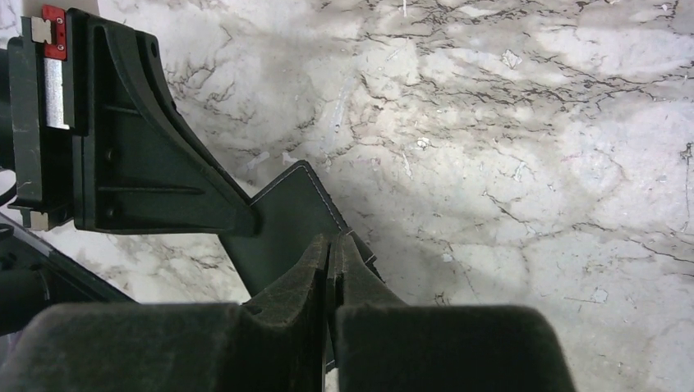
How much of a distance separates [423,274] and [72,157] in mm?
199

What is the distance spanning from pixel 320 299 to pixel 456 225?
14.8 cm

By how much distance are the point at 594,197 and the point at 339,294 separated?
172 millimetres

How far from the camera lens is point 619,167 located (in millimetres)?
186

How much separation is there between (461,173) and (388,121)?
5.7cm

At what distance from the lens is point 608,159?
187 mm

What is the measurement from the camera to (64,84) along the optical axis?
5.89 inches

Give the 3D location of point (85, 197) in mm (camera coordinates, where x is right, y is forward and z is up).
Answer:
(-124, 168, -1)

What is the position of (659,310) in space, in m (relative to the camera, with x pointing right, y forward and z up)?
(0.162, 0.180, -0.059)

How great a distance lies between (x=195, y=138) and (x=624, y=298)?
252 mm

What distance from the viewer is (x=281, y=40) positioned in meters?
0.264

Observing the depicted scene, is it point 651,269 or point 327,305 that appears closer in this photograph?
point 327,305

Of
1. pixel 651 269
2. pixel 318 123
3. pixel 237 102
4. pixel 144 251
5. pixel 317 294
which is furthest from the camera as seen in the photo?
pixel 144 251

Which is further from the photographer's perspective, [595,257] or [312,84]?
[312,84]

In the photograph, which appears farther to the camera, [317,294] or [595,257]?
[595,257]

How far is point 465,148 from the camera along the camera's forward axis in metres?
0.216

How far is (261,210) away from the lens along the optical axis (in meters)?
0.203

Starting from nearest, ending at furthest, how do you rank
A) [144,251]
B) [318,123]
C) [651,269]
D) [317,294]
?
[317,294] < [651,269] < [318,123] < [144,251]

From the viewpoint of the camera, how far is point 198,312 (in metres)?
0.033

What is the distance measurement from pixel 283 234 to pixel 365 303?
123 mm

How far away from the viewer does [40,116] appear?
149 millimetres

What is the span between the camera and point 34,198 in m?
0.155

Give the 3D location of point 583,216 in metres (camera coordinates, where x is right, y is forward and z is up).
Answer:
(0.130, 0.192, -0.011)
